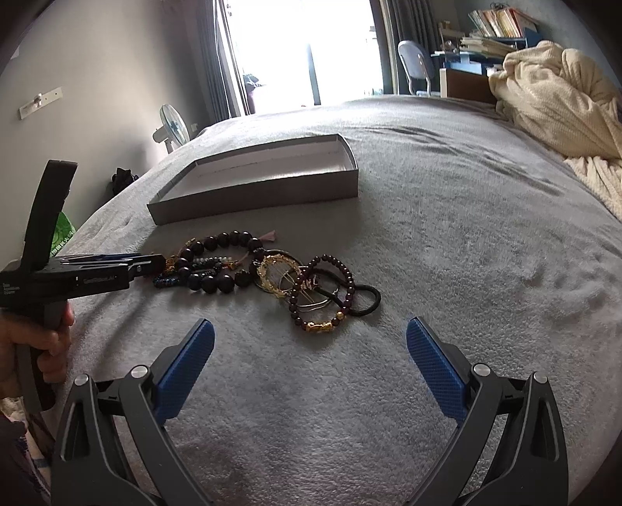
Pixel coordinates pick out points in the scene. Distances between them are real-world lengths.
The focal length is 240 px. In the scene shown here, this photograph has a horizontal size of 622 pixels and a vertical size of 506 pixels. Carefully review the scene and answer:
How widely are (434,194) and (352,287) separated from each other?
176 millimetres

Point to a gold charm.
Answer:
[319,327]

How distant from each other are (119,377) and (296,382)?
0.122 m

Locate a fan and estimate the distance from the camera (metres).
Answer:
(171, 129), 1.425 metres

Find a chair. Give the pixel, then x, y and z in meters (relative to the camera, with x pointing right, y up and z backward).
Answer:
(416, 66), at (0.645, 1.119, -0.979)

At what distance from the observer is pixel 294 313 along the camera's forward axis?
0.536ft

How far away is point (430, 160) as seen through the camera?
1.106 ft

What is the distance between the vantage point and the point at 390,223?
0.735 feet

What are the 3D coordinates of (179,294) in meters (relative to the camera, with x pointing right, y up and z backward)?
(-0.114, -0.035, -0.189)

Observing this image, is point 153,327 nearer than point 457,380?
No

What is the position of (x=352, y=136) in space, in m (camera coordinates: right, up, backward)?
(0.101, 0.268, -0.484)

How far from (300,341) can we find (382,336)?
0.053 meters

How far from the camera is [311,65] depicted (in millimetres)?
2019

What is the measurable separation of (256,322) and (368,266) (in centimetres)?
9.7

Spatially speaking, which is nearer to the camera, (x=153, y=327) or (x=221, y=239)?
(x=153, y=327)

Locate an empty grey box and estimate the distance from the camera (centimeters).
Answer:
(253, 191), 27.0 centimeters

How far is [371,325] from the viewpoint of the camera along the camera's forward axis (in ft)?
0.482

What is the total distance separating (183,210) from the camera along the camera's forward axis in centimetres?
28.5

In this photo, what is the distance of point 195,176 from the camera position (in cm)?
42.4

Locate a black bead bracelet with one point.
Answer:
(218,269)

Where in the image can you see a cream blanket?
[564, 105]

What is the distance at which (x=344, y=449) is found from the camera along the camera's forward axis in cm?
8.6

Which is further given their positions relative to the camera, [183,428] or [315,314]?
[315,314]
